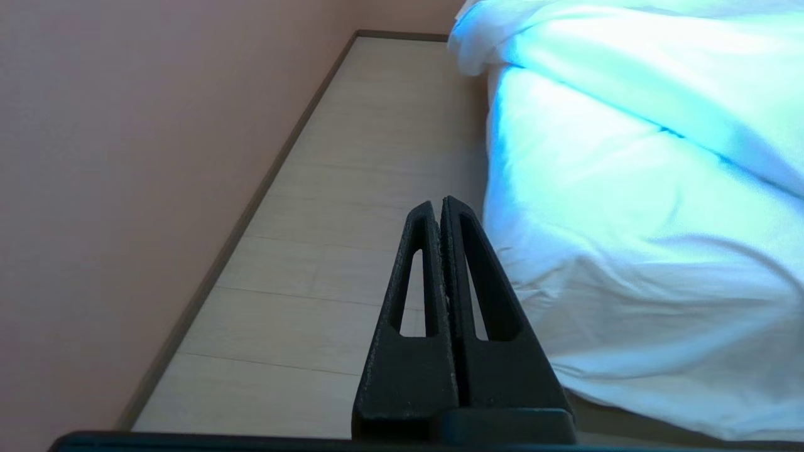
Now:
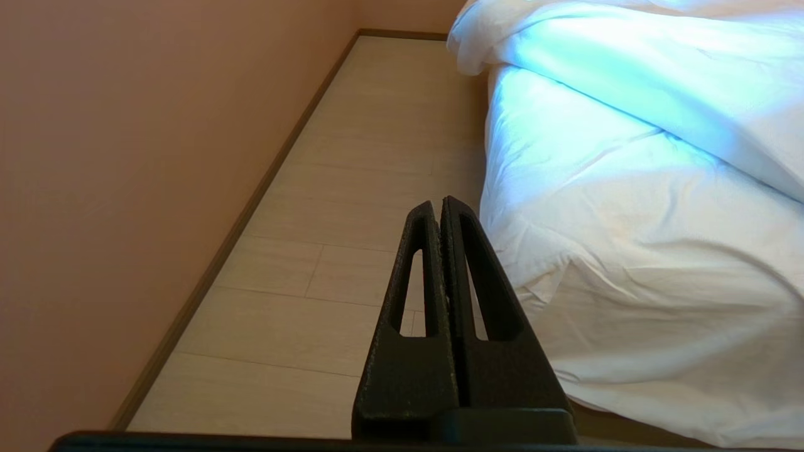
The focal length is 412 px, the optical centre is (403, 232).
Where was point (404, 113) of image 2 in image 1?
[403, 114]
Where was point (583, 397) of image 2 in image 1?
[588, 391]
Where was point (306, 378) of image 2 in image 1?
[311, 377]
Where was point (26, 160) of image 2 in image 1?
[34, 160]
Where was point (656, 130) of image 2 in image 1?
[658, 129]
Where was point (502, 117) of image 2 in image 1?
[505, 116]
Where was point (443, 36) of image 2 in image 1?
[443, 37]
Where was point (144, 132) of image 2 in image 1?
[148, 132]
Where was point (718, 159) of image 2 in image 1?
[720, 157]
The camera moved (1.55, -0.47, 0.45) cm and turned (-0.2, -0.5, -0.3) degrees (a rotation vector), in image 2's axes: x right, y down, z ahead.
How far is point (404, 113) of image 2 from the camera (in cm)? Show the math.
Match in image 1: (403, 114)
Lens distortion: small
Without the rotation = (403, 114) rotated by (0.2, 0.5, 0.3) degrees = (407, 112)
Shift in x = 407 - 404 = 3 px, too small to triangulate
Depth by eye ≈ 174.9 cm
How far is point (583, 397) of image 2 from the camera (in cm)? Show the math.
Match in image 1: (588, 391)
Lens distortion: small
Without the rotation = (588, 391) rotated by (0.2, 0.5, 0.3) degrees = (591, 391)
Shift in x = 591 - 583 = 8 px, too small to triangulate
Depth by eye ≈ 57.2 cm
